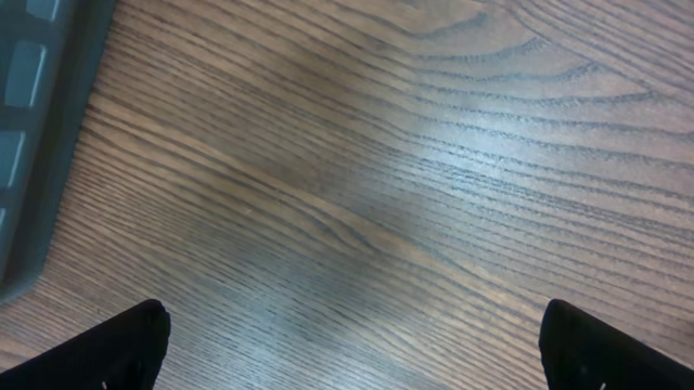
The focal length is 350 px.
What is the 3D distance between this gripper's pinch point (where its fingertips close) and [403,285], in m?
0.11

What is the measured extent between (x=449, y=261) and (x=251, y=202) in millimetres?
115

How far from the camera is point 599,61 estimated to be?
0.583ft

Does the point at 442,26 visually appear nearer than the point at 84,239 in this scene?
Yes

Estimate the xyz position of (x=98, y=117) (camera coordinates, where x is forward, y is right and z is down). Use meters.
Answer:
(0.194, -0.140, -0.044)

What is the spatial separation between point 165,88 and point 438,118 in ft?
0.49

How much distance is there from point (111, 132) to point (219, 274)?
10.0cm

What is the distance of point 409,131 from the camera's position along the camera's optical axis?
187mm

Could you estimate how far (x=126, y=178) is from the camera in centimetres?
19.8

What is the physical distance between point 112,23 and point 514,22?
0.21m

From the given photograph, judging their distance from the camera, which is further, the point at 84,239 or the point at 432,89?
the point at 84,239

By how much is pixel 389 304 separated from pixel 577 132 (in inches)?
5.39

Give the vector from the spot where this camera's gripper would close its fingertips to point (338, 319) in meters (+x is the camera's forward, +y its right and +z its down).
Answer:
(0.108, -0.005, 0.037)

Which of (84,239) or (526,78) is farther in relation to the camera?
(84,239)

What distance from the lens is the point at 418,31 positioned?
0.18 meters

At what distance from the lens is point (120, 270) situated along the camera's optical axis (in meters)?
0.20

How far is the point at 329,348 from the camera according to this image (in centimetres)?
20.6

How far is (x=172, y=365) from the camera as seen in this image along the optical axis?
0.21 m

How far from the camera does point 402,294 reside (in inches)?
7.85

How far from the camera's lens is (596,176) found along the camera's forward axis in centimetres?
18.5

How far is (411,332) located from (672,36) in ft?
0.67

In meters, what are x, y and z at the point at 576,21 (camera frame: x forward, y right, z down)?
(0.176, 0.115, -0.088)

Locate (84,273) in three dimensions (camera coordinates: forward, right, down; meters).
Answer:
(0.207, -0.157, 0.046)

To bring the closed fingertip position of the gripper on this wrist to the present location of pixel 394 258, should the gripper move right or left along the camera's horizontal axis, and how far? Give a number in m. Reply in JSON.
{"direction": "right", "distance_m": 0.026}

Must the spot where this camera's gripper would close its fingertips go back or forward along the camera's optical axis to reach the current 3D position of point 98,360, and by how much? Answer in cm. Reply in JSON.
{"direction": "back", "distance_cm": 2.6}
